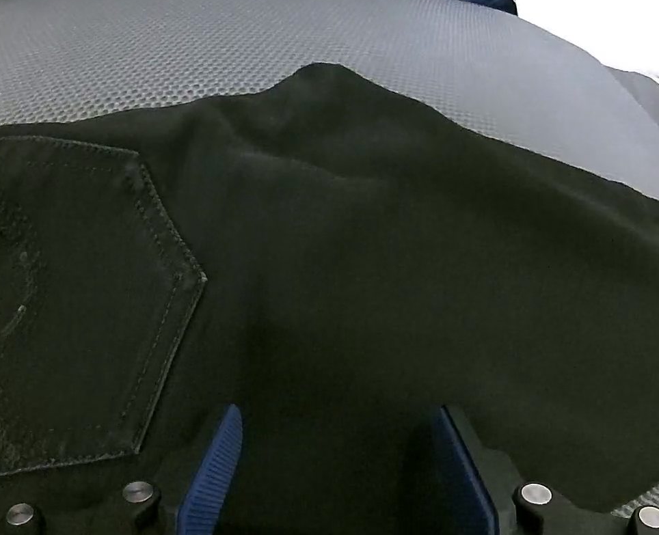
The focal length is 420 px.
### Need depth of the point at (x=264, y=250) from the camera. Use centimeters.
The point at (x=264, y=250) sits 14.8 centimeters from the camera.

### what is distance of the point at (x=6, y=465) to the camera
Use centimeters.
The estimated depth of the point at (x=6, y=465) from the camera is 8.8 centimeters.

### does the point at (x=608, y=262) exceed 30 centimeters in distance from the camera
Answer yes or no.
no

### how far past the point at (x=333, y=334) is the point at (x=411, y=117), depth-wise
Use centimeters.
The offset in depth of the point at (x=411, y=117) relative to the point at (x=333, y=334) is 7.1 centimeters.

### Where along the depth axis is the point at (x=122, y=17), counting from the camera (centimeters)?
The z-distance from the camera to the point at (x=122, y=17) is 25.8 centimeters.

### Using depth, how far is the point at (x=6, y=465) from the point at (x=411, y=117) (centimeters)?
The Euclidean distance from the point at (x=6, y=465) to the point at (x=411, y=117) measures 22.7 centimeters.

